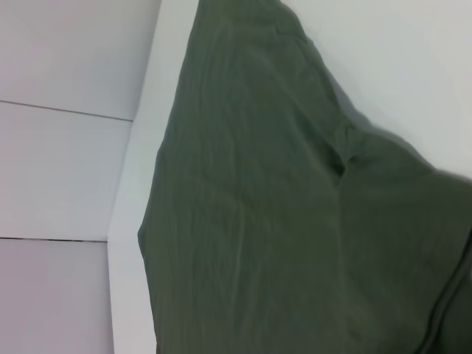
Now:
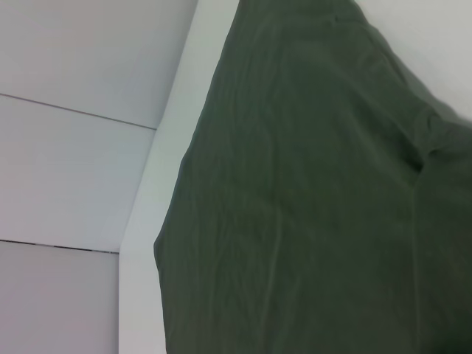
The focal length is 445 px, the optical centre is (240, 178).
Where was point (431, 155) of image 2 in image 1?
[350, 161]
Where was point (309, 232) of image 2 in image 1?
[264, 225]
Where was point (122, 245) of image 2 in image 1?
[109, 234]
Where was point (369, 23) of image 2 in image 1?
[306, 35]
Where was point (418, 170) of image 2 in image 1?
[340, 175]
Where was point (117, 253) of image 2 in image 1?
[105, 242]
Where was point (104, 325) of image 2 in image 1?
[97, 311]
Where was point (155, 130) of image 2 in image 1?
[131, 121]
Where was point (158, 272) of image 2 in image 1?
[144, 261]
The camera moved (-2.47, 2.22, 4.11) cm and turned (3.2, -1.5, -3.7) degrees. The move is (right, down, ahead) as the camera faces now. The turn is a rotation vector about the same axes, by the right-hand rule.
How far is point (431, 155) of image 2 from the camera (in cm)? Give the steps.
Match in image 1: (350, 161)
Lens distortion: small
Corrected for the turn = (350, 161) rotated by (-3.2, 1.5, 3.7) degrees = (362, 193)
Parallax in x = 362 - 431 = -69 px
Pixels from centre = 362 - 240 = 122 px
Depth = (focal length * move right - pixels from centre * move ahead) / parallax = (445 * (-2.47) - 122 * 4.11) / (-69) = (-1099.15 - 501.42) / (-69) = -1600.57 / (-69) = 23.2 cm
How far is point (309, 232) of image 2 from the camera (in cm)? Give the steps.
Match in image 1: (264, 225)
Lens distortion: small
Corrected for the turn = (264, 225) rotated by (-3.2, 1.5, 3.7) degrees = (272, 252)
Parallax in x = 272 - 309 = -37 px
Pixels from centre = 272 - 240 = 32 px
Depth = (focal length * move right - pixels from centre * move ahead) / parallax = (445 * (-2.47) - 32 * 4.11) / (-37) = (-1099.15 - 131.52) / (-37) = -1230.67 / (-37) = 33.3 cm
